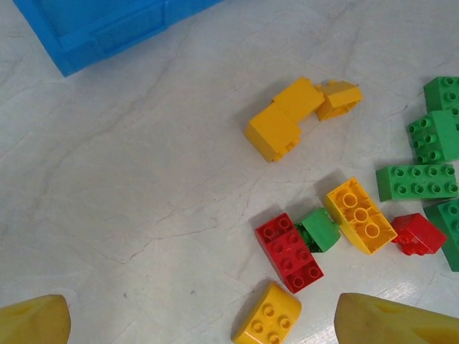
Say the green brick at (413, 181) slides left. Does it end up farther from the gripper? Reply YES or NO. -> NO
Of the yellow brick at (268, 325) and the red lego at (421, 239), which one is closer to the gripper's fingertips? -> yellow brick
For moving the green brick at (413, 181) to the yellow brick at (268, 325), state the direction in the image: up or down. -> down
Is it true that advancing the gripper 3 inches would make its fingertips overshoot the green brick at (413, 181)? Reply YES or NO. -> NO
